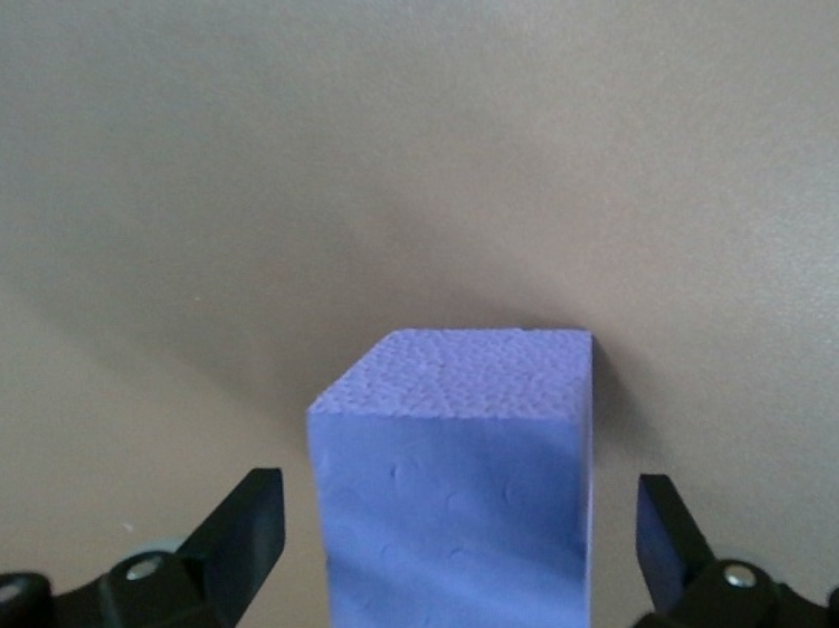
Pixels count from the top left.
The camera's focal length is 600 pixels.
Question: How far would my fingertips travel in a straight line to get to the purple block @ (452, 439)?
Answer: approx. 5.9 cm

